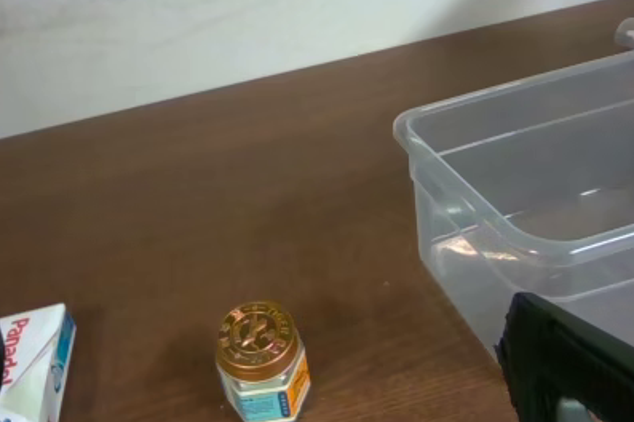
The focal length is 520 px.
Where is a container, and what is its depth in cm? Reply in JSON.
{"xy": [261, 349], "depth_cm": 23.6}
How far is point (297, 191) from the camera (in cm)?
42.1
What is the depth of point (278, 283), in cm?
33.7
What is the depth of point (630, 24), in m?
0.542
